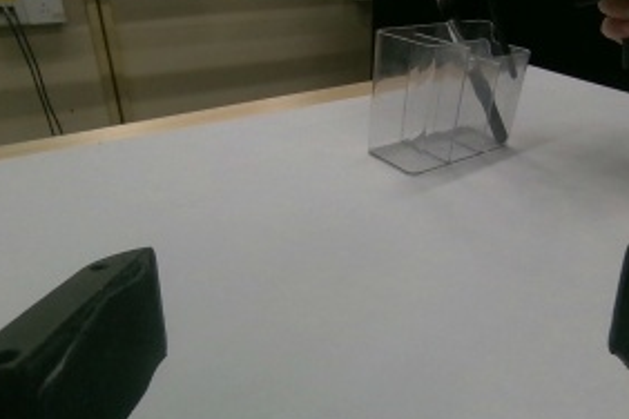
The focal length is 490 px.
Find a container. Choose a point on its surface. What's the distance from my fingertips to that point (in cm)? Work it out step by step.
Where the fingertips would meet: pixel (380, 266), depth: about 11.4 cm
Container: pixel (424, 101), depth: about 35.4 cm
Ahead = object depth - fingertip depth = 35.4 - 11.4 = 24.0 cm
Right of the fingertips: about 5.3 cm
Down from the fingertips: about -10.5 cm
Straight-line distance = sqrt(ahead^2 + right^2 + down^2) = sqrt(24.0^2 + 5.3^2 + (-10.5)^2) = 26.7 cm
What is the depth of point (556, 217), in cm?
34.2
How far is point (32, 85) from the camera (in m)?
1.257
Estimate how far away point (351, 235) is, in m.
0.310
